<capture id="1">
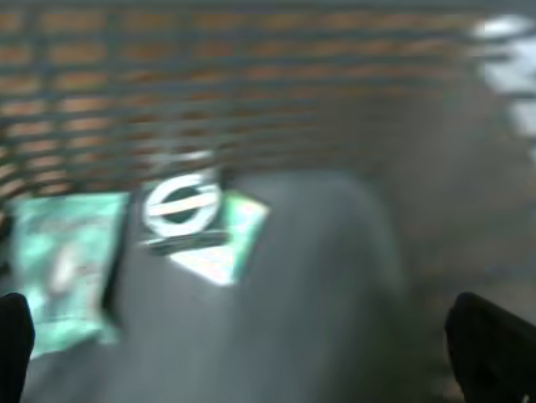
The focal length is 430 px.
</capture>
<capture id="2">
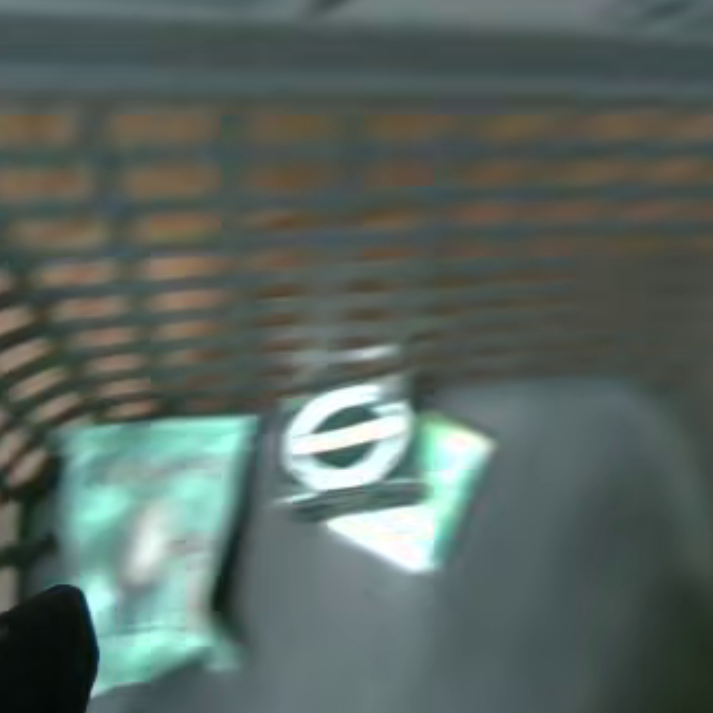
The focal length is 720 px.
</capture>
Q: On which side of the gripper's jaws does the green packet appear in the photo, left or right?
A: left
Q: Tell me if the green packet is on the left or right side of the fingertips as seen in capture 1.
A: left
